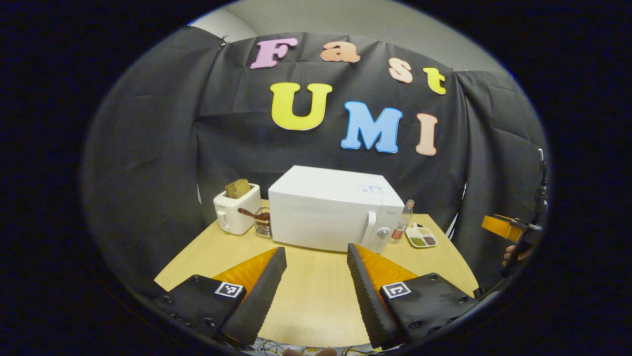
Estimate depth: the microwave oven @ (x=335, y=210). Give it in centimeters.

Approx. 48.2 cm

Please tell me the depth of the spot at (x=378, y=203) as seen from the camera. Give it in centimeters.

Approx. 45.7 cm

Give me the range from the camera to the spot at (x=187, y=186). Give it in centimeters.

Approx. 74.1 cm

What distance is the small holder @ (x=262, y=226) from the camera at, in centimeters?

Approx. 59.0 cm

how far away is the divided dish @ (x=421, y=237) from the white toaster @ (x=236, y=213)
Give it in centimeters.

Approx. 85.3 cm

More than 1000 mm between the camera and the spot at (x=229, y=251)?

No

